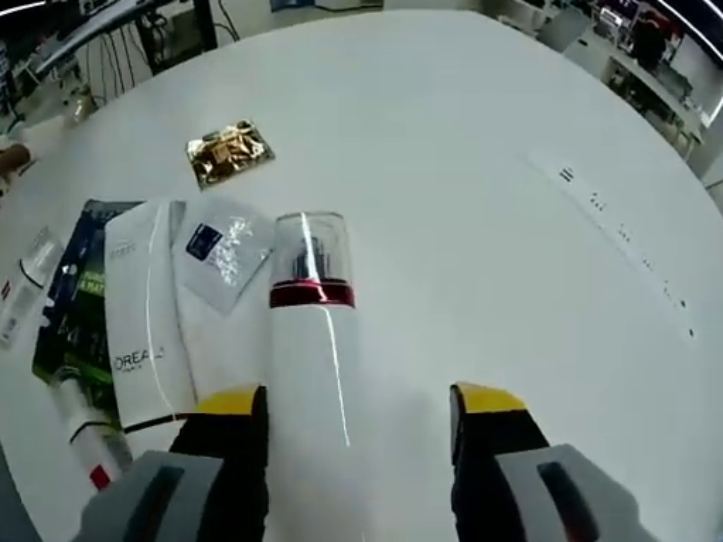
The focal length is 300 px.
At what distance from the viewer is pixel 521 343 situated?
157 mm

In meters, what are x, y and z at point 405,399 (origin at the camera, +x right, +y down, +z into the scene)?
(0.022, 0.066, 0.141)

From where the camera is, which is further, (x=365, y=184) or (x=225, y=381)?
(x=365, y=184)

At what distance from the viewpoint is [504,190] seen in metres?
0.214

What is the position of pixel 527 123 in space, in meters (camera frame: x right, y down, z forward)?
(0.187, -0.162, 0.269)

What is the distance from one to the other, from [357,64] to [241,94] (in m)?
0.146

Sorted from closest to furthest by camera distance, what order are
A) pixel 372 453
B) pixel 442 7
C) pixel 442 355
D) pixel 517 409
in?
pixel 517 409 → pixel 372 453 → pixel 442 355 → pixel 442 7

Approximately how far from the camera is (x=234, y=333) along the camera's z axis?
15.2 centimetres

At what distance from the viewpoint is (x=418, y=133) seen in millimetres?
238

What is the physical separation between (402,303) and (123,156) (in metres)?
0.299

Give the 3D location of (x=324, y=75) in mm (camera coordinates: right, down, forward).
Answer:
(-41, -220, 284)

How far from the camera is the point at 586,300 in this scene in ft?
0.564

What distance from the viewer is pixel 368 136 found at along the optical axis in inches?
9.13

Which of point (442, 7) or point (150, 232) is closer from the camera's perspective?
point (150, 232)

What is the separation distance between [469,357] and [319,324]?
8.8 cm

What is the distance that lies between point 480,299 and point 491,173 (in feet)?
0.383

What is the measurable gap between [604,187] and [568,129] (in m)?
0.099

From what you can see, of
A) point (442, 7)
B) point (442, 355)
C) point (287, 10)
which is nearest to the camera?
point (442, 355)

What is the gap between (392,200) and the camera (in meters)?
0.200

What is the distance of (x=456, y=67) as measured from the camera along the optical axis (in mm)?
323

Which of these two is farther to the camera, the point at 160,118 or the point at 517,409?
the point at 160,118

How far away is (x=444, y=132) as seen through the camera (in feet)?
0.796

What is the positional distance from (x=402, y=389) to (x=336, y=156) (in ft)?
0.562
